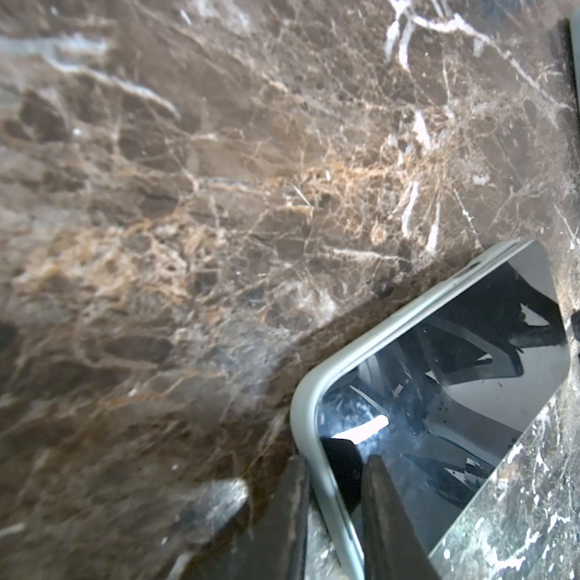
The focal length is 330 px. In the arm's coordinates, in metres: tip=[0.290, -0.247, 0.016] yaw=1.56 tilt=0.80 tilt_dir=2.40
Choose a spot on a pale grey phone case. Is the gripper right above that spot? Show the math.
Pale grey phone case: pixel (310, 401)
Where the gripper would land: (331, 478)
Error right in the image: about -0.008 m
Error up in the image: about 0.021 m
Image right, in the arm's axes = (cos(yaw), sin(yaw)) = (cos(1.56), sin(1.56)) = (0.011, 1.000)
Image up, in the arm's axes = (-sin(yaw), cos(yaw)) = (-1.000, 0.011)
Move = error right * image right + error up * image up = -0.008 * (0.011, 1.000) + 0.021 * (-1.000, 0.011) = (-0.021, -0.008) m
Target = tip + move = (0.290, -0.247) + (-0.021, -0.008) = (0.269, -0.255) m
Length of the move = sqrt((-0.021)^2 + (-0.008)^2) = 0.022 m
Lined up (within 0.02 m)? 0.022 >= 0.02, so no
